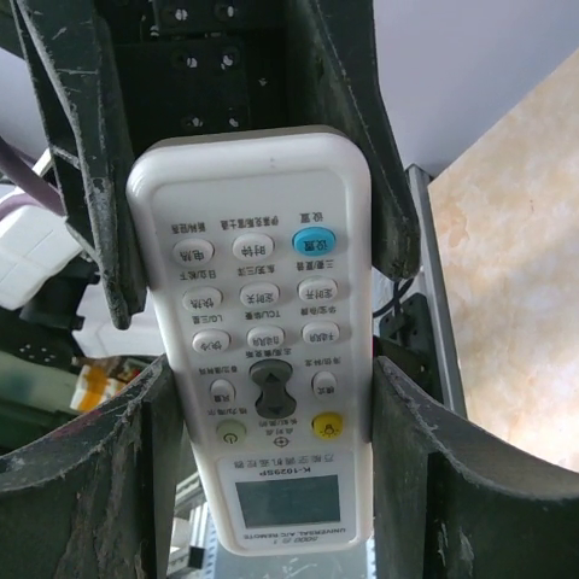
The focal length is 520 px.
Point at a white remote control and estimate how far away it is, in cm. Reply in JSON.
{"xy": [250, 202], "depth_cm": 10.1}
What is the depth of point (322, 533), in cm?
15.0
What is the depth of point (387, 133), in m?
0.112
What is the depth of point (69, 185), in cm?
15.1
